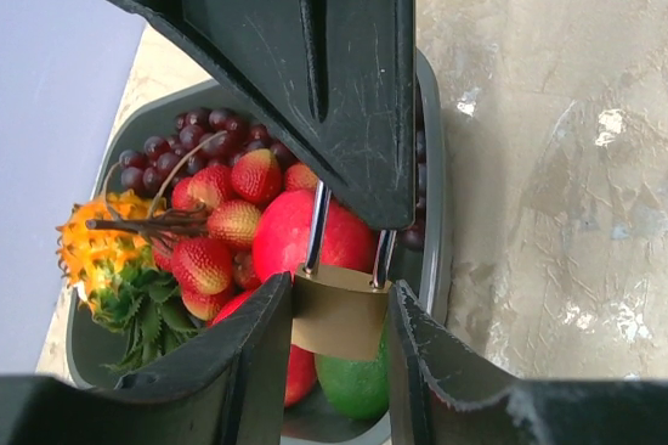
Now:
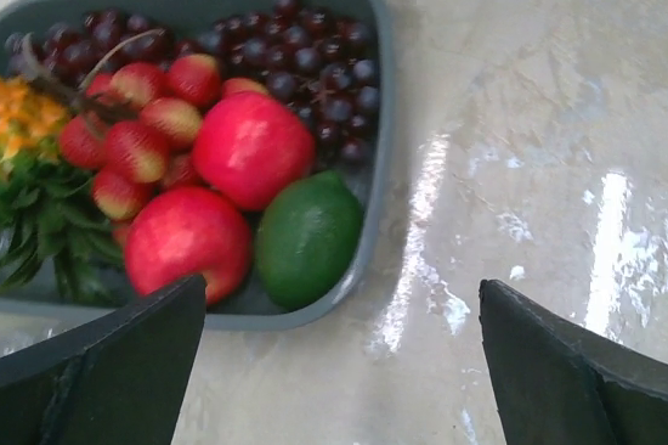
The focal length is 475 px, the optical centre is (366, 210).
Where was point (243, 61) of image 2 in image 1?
hidden
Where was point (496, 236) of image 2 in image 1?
[599, 333]
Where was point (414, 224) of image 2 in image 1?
[496, 314]
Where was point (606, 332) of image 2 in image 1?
out of view
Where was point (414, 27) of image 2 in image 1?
[485, 67]
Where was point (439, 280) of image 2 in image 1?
hidden
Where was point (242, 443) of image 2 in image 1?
out of view
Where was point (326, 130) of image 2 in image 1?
hidden
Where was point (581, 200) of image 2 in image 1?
out of view
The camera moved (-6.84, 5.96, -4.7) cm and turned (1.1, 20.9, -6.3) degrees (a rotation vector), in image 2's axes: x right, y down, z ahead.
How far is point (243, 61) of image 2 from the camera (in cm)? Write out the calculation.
Same point in image 1: hidden, so can't triangulate
Depth ≈ 36.6 cm
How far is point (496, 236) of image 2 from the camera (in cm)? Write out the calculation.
Same point in image 1: (599, 333)
Lens distortion: small
With the camera's turn undone = (599, 333) rotated by (-1.1, -20.9, 6.3) degrees = (397, 344)
Parallax in y = 344 − 236 = 108 px
Pixels from centre = 344 − 210 = 134 px
Depth = (focal length × move down − pixels from centre × move ahead) / parallax = (475 × 5.96 − 134 × (-4.7)) / 108 = (2831 − (-629.8)) / 108 = 3460.8 / 108 = 32.0 cm
